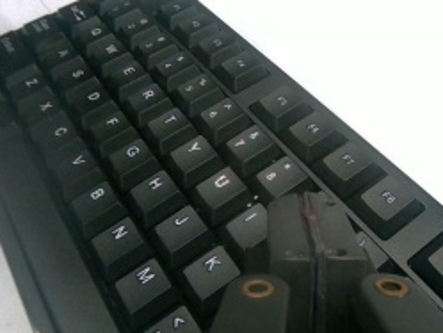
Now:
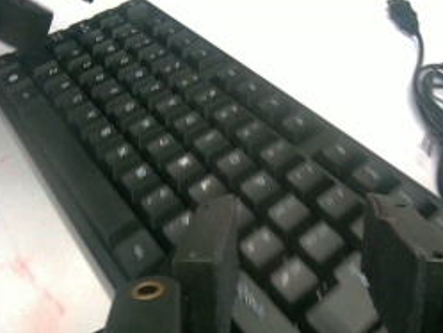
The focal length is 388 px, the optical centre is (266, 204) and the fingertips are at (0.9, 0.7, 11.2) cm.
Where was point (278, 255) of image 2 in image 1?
out of view
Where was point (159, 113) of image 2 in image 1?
[175, 165]
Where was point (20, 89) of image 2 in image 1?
out of view
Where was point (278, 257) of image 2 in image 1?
out of view
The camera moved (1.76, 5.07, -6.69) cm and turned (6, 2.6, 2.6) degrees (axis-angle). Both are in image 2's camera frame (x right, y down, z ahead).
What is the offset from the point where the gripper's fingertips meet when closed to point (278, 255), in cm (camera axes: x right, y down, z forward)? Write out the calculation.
In image 1: out of view, so can't triangulate
Estimated depth ~ 15.1 cm
Right of the camera = (x - centre x) * depth / focal length = (278 - 266) * 15.1 / 388 = 0.5 cm
Down from the camera = (y - centre y) * depth / focal length = (255 - 204) * 15.1 / 388 = 2.0 cm
Offset = (right, down, depth) - fingertips = (0.5, 2.0, 15.1) - (0.9, 0.7, 11.2) = (-0.4, 1.3, 3.9) cm
Between the fingers? no
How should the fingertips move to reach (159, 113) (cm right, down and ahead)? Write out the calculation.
In image 1: (175, 165)
Lens distortion: small
Corrected for the turn = (175, 165) rotated by (-6, -2.6, -2.6) degrees = (156, 210)
Disparity in y = 210 - 113 = 97 px
Pixels from centre = 210 - 204 = 6 px
Depth = (focal length * move down - pixels from centre * move ahead) / disparity = (388 * 5.07 - 6 * (-6.69)) / 97 = (1967.16 - (-40.14)) / 97 = 2007.3 / 97 = 20.7 cm
Right of the camera = (x - centre x) * depth / focal length = (159 - 266) * 20.7 / 388 = -5.7 cm
Down from the camera = (y - centre y) * depth / focal length = (113 - 204) * 20.7 / 388 = -4.9 cm
Offset = (right, down, depth) - fingertips = (-5.7, -4.9, 20.7) - (0.9, 0.7, 11.2) = (-6.6, -5.6, 9.5) cm
Between the fingers? no
